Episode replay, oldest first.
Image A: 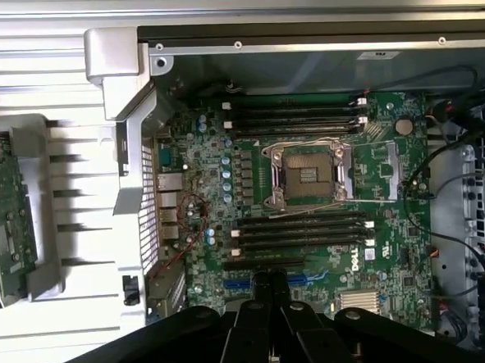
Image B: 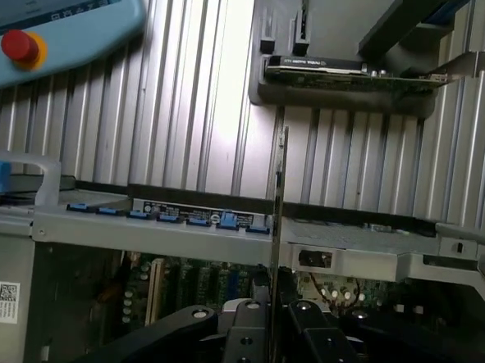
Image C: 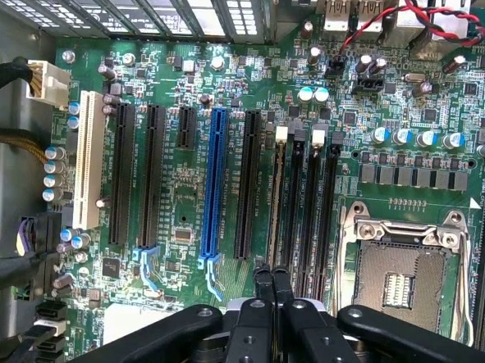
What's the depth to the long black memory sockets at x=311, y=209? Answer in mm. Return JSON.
{"result_mm": 194}
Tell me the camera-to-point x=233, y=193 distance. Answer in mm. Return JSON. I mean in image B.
{"result_mm": 360}
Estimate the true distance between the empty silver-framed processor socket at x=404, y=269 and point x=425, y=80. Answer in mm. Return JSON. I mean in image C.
{"result_mm": 113}
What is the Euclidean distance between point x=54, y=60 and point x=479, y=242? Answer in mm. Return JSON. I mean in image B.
{"result_mm": 417}
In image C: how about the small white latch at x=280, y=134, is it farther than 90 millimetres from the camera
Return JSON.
{"result": true}
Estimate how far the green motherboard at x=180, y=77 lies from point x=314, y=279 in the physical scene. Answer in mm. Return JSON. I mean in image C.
{"result_mm": 151}
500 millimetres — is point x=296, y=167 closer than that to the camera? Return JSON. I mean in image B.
{"result": true}
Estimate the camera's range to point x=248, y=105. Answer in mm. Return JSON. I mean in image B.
{"result_mm": 363}
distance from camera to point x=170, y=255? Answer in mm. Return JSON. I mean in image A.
{"result_mm": 353}
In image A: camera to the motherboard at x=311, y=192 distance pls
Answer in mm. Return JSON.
{"result_mm": 361}
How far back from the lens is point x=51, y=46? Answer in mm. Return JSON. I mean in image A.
{"result_mm": 365}
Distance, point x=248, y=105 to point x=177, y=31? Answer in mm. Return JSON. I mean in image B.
{"result_mm": 114}
